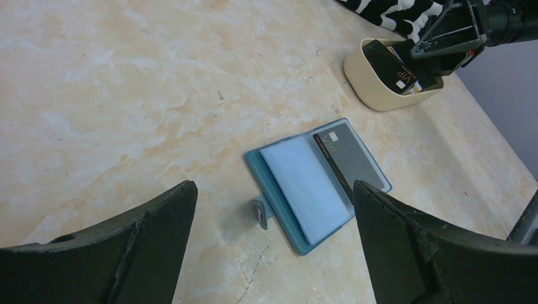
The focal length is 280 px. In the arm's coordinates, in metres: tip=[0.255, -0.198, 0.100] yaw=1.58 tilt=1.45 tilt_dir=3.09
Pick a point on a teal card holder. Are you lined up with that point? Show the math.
Teal card holder: at (299, 190)
Where the gripper would land, going straight down: (224, 230)
Error right in the image ≈ 0.063 m
Error up in the image ≈ 0.041 m
Image right, in the arm's axes = (cos(yaw), sin(yaw)) = (cos(1.58), sin(1.58)) = (-0.009, 1.000)
Image up, in the arm's axes = (-sin(yaw), cos(yaw)) = (-1.000, -0.009)
Move = error right × image right + error up × image up = 0.063 × (-0.009, 1.000) + 0.041 × (-1.000, -0.009) = (-0.042, 0.063) m
New position = tip + move = (0.255, -0.198) + (-0.042, 0.063) = (0.213, -0.135) m
Length of the move = √((-0.042)² + 0.063²) = 0.076 m
Lined up (within 0.02 m)? 0.076 ≥ 0.02, so no
